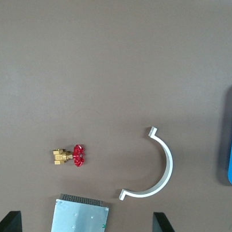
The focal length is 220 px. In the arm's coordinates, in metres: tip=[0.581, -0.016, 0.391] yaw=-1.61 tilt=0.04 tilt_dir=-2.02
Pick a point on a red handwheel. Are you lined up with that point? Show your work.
Red handwheel: at (71, 156)
Going straight down, the gripper lands at: (91, 148)
Gap right in the picture ≈ -0.047 m
Gap up in the picture ≈ -0.014 m
Picture right, in the arm's axes = (cos(yaw), sin(yaw)) = (cos(-1.61), sin(-1.61)) = (-0.039, -0.999)
Picture up, in the arm's axes = (-sin(yaw), cos(yaw)) = (0.999, -0.039)
Move = gap right × picture right + gap up × picture up = -0.047 × (-0.039, -0.999) + (-0.014) × (0.999, -0.039) = (-0.012, 0.047) m
Goal = tip + move = (0.581, -0.016) + (-0.012, 0.047) = (0.569, 0.031) m
Length of the move = √((-0.012)² + 0.047²) = 0.049 m
Lined up (within 0.02 m)? 0.049 ≥ 0.02, so no
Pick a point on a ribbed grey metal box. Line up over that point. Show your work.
Ribbed grey metal box: at (79, 217)
Going straight down, the gripper lands at: (91, 148)
Gap right in the picture ≈ -0.033 m
Gap up in the picture ≈ -0.165 m
Picture right, in the arm's axes = (cos(yaw), sin(yaw)) = (cos(-1.61), sin(-1.61)) = (-0.039, -0.999)
Picture up, in the arm's axes = (-sin(yaw), cos(yaw)) = (0.999, -0.039)
Move = gap right × picture right + gap up × picture up = -0.033 × (-0.039, -0.999) + (-0.165) × (0.999, -0.039) = (-0.164, 0.039) m
Goal = tip + move = (0.581, -0.016) + (-0.164, 0.039) = (0.417, 0.023) m
Length of the move = √((-0.164)² + 0.039²) = 0.169 m
Lined up to begin with (within 0.02 m)? 0.169 ≥ 0.02, so no
